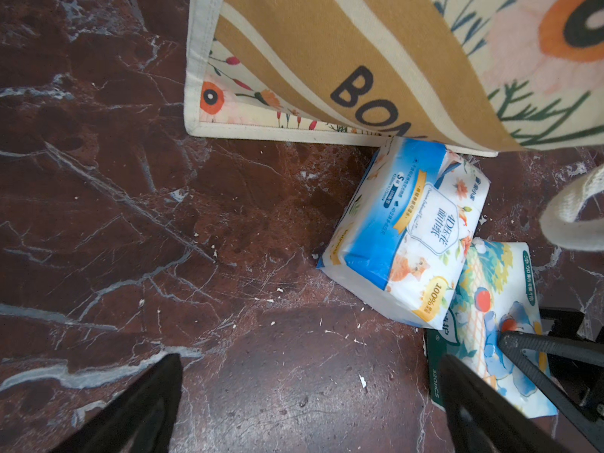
How far is the spot at (58, 311) to the spot at (563, 42)? Answer in cm. Leave out the unit.

29.3

the spot at (450, 82) or the spot at (328, 219) nearer to camera

spot at (450, 82)

How long would a straight line from the spot at (450, 82) to the spot at (191, 116) be? Answer in cm. Leave out the unit.

18.6

How far off is the spot at (224, 320) from whoever took this picture? Answer in cm. Leave out the unit.

20.3

distance from camera to the spot at (563, 42)? Answer in cm. Leave out the unit.

8.4

In this picture, how far from the camera is the spot at (58, 311)? Answer in cm. Leave out the unit.

17.7

Could you work out the distance between the spot at (603, 54) and the spot at (328, 219)? Answer in cm. Leave out the unit.

18.4

